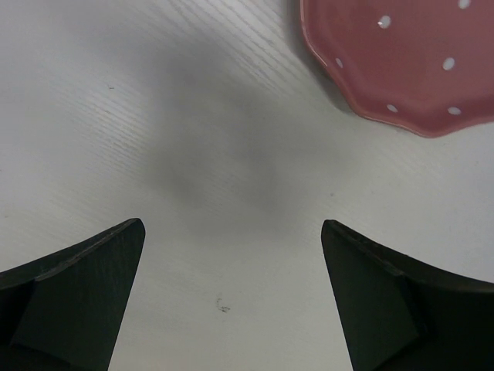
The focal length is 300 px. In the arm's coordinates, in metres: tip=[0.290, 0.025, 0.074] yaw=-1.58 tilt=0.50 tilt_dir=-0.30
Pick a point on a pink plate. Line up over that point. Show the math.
Pink plate: pixel (411, 62)
Where the gripper would land: (222, 181)
Gap right in the picture ≈ 0.111 m
Gap up in the picture ≈ 0.075 m
Picture right, in the arm's axes = (cos(yaw), sin(yaw)) = (cos(-1.58), sin(-1.58)) = (-0.009, -1.000)
Picture up, in the arm's axes = (-sin(yaw), cos(yaw)) = (1.000, -0.009)
Move = gap right × picture right + gap up × picture up = 0.111 × (-0.009, -1.000) + 0.075 × (1.000, -0.009) = (0.074, -0.112) m
Goal = tip + move = (0.290, 0.025) + (0.074, -0.112) = (0.364, -0.087) m
Length of the move = √(0.074² + (-0.112)²) = 0.134 m
Lined up before the move (within 0.02 m)? 0.134 ≥ 0.02, so no
